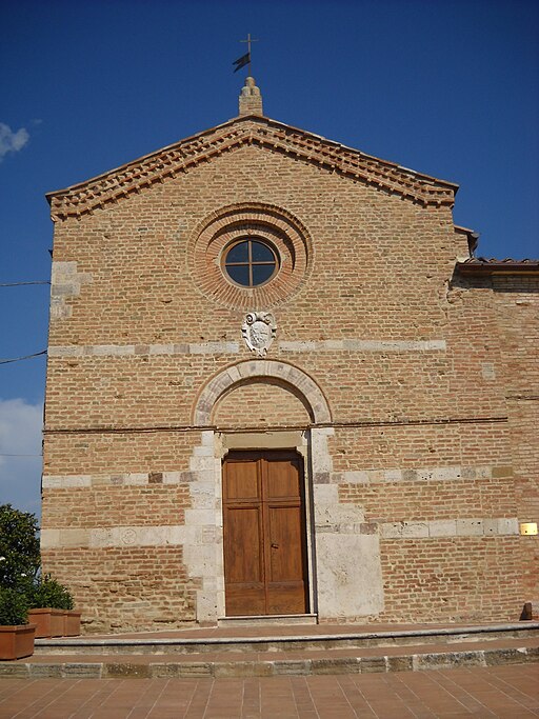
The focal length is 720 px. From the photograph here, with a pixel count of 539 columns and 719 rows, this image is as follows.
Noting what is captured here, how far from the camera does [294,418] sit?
12555 millimetres

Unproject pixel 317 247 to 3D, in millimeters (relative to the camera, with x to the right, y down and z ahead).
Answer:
(884, -2059, 13359)

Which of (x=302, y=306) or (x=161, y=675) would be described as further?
(x=302, y=306)

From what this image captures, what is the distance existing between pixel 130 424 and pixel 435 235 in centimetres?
657

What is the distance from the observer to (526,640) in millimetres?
9477

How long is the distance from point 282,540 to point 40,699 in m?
5.43

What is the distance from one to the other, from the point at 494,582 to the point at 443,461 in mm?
2109

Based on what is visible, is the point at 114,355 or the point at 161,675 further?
the point at 114,355

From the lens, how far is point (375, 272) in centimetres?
1327

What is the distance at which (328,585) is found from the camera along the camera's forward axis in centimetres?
1180

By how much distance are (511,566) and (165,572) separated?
18.7 feet

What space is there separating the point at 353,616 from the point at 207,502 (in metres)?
2.98

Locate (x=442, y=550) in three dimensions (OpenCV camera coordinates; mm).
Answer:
(2863, 3151, 11969)

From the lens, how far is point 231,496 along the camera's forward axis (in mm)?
12438

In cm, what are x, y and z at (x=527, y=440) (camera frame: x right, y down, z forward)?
(453, 142, 1268)

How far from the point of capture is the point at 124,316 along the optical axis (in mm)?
12883

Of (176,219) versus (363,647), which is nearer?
(363,647)

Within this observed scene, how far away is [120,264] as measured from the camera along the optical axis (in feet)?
43.3

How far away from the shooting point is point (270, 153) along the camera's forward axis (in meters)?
14.0

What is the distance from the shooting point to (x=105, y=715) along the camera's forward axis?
6988mm

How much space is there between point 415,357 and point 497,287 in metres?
2.16
